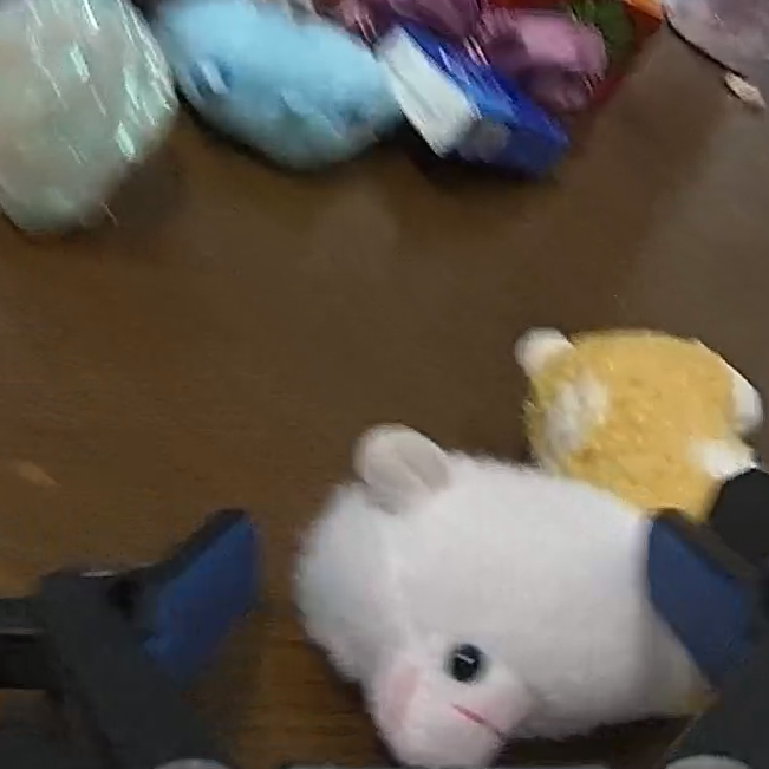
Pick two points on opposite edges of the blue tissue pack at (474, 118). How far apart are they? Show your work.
Physical size ≈ 8.8 cm
Edge pixels: (378, 45), (546, 174)
Apparent size = √((546 − 378)² + (174 − 45)²) = 212 px
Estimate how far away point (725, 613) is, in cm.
10.8
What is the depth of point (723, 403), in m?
0.21
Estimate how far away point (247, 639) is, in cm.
16.4
